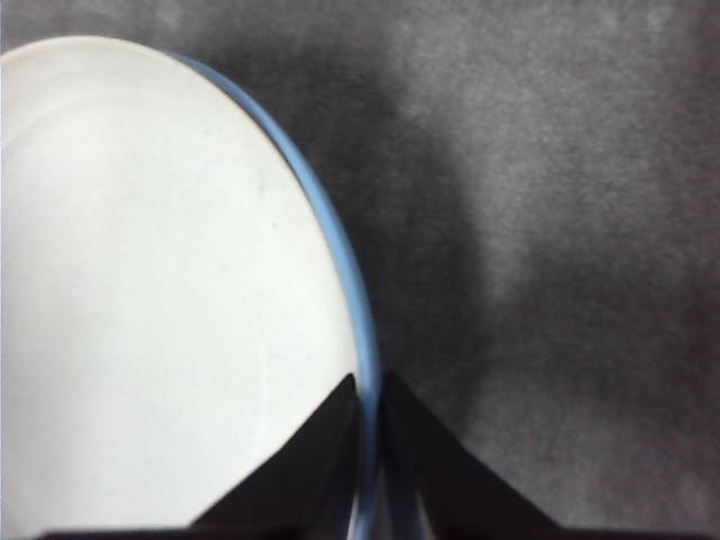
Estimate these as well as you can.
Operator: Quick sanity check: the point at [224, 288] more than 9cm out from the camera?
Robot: Yes.
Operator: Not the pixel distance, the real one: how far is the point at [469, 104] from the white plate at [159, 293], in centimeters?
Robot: Approx. 10.9cm.
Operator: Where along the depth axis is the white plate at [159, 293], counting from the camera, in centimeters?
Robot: Approx. 15.1cm.
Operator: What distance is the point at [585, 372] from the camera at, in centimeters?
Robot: Approx. 13.0cm.
